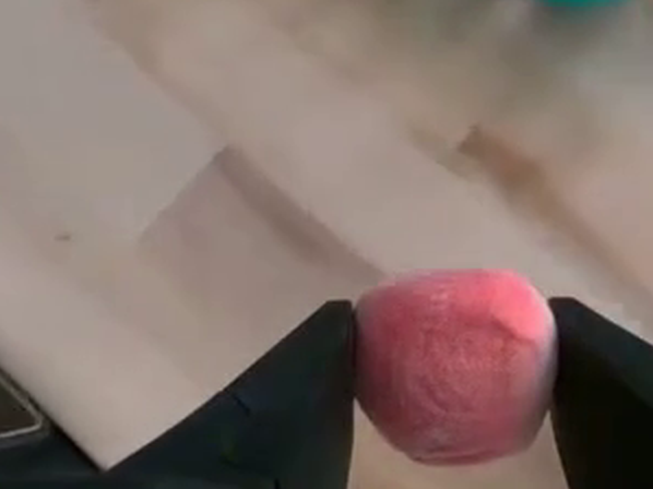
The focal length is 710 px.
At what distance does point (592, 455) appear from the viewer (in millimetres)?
83

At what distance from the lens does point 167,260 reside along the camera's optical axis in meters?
0.221

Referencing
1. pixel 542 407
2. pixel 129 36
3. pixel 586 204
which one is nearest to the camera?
pixel 542 407

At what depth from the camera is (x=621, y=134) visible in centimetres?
21.7

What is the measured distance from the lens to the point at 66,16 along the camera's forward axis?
240 millimetres

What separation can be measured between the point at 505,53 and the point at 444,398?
161mm

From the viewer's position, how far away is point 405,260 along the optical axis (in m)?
0.215

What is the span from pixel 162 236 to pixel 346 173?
0.060 meters

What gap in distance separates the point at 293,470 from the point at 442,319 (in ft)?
0.116

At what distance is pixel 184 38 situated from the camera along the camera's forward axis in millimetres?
235

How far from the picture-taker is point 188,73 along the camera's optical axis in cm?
23.3

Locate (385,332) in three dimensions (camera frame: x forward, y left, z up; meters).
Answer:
(0.098, -0.008, -0.012)

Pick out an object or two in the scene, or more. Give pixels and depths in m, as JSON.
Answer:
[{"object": "small pink-red round toy fruit", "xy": [453, 367], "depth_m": 0.094}]

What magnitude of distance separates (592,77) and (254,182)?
114mm

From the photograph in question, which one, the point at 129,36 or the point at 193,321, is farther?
the point at 129,36

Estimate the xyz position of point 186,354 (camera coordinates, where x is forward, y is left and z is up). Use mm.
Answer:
(215, 40, -32)

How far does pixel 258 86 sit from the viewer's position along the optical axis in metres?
0.230

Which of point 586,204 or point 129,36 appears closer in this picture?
point 586,204
